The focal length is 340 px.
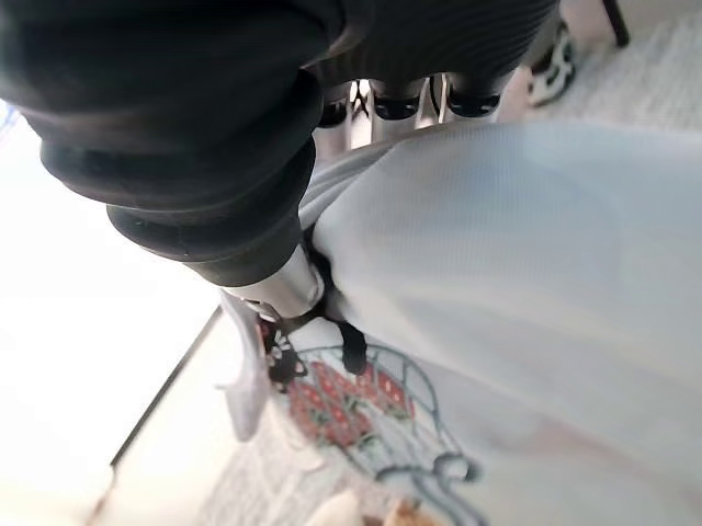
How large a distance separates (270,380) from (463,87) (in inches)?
4.38

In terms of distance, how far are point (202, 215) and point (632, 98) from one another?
96.2cm

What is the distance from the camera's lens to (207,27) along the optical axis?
0.042 metres

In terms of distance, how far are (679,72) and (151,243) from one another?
986mm

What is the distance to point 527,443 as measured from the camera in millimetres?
121

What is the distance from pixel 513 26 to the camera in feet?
0.275

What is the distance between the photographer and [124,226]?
0.224 ft

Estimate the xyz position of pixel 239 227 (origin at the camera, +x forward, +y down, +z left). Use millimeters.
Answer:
(67, -10, 18)

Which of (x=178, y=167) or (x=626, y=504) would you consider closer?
(x=178, y=167)

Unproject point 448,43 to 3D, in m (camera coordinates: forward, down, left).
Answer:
(0.089, -0.061, -0.029)

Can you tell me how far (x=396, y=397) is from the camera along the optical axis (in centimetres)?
13.0

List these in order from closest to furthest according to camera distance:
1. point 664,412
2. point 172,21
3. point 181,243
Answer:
point 172,21 → point 181,243 → point 664,412

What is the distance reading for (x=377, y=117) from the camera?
128mm

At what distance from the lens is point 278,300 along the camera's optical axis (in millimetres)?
105

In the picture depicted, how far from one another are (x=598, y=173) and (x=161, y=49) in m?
0.123

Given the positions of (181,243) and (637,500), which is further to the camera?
(637,500)

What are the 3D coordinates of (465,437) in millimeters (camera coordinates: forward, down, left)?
(126, 58, -48)

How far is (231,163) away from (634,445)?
0.147 metres

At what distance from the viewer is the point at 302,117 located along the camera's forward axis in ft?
0.204

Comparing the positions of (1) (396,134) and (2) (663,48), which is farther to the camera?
(2) (663,48)

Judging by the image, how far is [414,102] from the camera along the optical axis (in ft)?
0.398

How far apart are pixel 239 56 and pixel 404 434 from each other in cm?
10.0

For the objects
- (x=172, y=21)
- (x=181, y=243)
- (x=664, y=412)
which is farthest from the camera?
(x=664, y=412)
